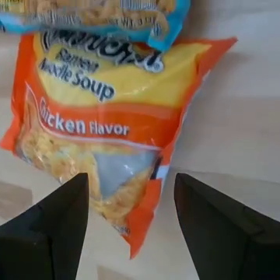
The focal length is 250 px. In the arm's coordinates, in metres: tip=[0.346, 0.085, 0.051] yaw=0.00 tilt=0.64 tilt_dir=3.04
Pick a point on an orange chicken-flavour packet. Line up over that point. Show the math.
Orange chicken-flavour packet: at (107, 132)
Spot straight below the gripper: (163, 164)
Error right in the image ≈ -0.028 m
Error up in the image ≈ 0.015 m
Image right, in the arm's axes = (cos(yaw), sin(yaw)) = (cos(0.00), sin(0.00)) = (1.000, 0.000)
Image up, in the arm's axes = (-sin(yaw), cos(yaw)) = (0.000, 1.000)
Move = error right × image right + error up × image up = -0.028 × (1.000, 0.000) + 0.015 × (0.000, 1.000) = (-0.028, 0.015) m
New position = tip + move = (0.346, 0.085) + (-0.028, 0.015) = (0.318, 0.100) m
Length of the move = √((-0.028)² + 0.015²) = 0.032 m
Lined up before moving (within 0.02 m)? 0.032 ≥ 0.02, so no
